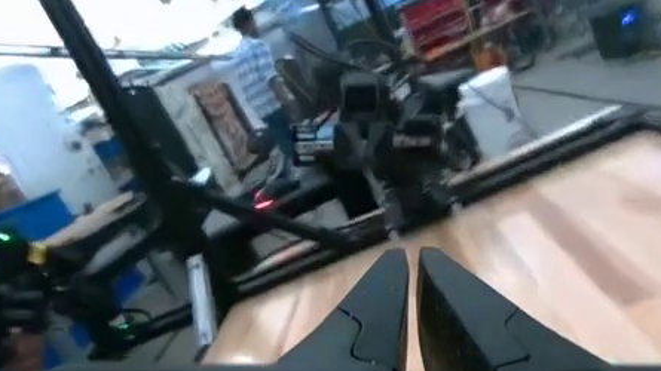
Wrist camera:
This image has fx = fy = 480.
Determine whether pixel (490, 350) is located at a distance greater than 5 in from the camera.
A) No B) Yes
A)
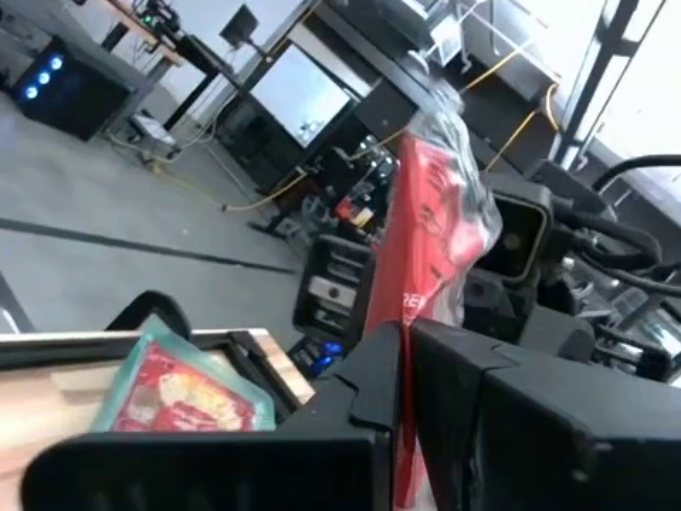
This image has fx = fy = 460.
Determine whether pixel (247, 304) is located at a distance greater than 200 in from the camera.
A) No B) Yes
A)
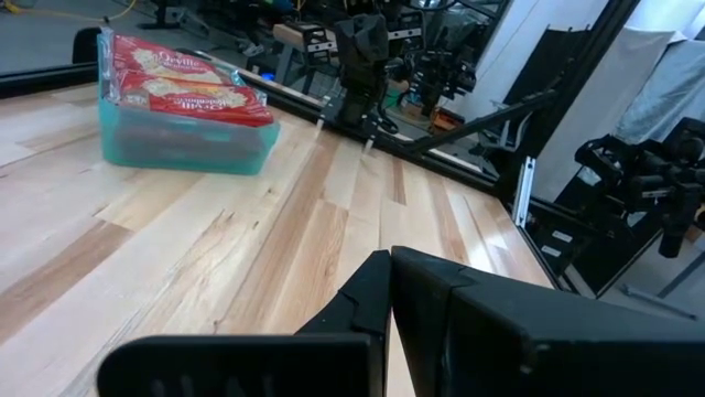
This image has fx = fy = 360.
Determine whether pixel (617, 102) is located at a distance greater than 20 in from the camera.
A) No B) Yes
B)
